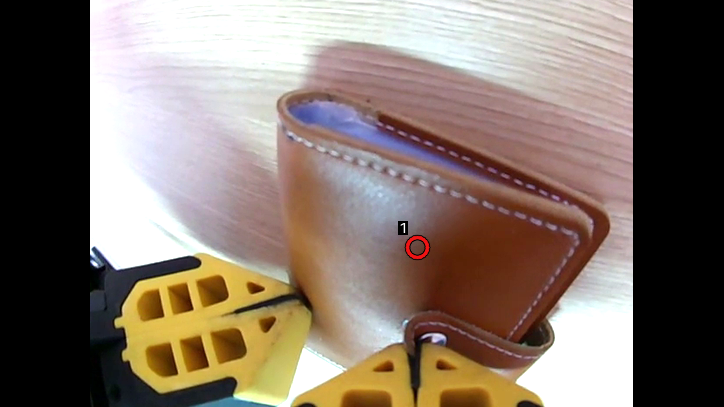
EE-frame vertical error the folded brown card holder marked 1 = 3.6 cm up
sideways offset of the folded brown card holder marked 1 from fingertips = 0.1 cm to the left
